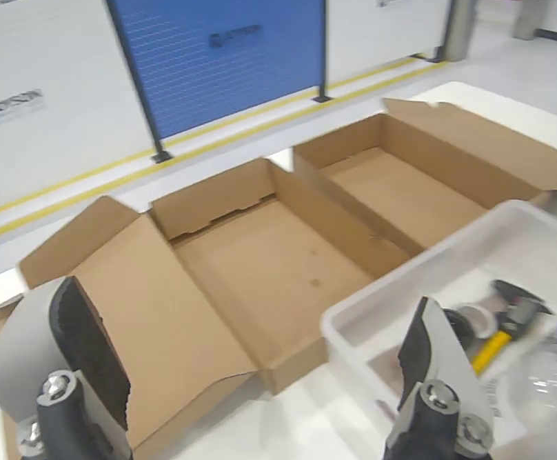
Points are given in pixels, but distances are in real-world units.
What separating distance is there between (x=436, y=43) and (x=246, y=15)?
2068 millimetres

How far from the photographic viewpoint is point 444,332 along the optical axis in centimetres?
10.4

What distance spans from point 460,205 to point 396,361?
313mm

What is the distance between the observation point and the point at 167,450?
293 mm

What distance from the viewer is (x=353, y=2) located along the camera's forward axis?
2760mm

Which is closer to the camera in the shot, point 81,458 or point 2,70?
point 81,458

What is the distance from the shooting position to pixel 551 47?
359.3 cm

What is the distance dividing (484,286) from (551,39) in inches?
187.93

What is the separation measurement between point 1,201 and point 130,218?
7.400 feet

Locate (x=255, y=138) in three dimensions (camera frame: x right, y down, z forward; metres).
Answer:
(-0.172, -0.669, 2.547)

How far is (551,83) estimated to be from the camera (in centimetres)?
290.6

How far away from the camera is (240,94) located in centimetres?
264.6

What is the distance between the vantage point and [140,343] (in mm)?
339

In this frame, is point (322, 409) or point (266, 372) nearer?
point (266, 372)

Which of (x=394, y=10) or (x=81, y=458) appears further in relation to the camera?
(x=394, y=10)

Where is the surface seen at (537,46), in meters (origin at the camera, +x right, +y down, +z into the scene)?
(2.624, -1.865, 3.642)

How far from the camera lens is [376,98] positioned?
287.9 cm

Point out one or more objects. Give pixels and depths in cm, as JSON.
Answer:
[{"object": "bin", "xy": [369, 310], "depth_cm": 33.7}]
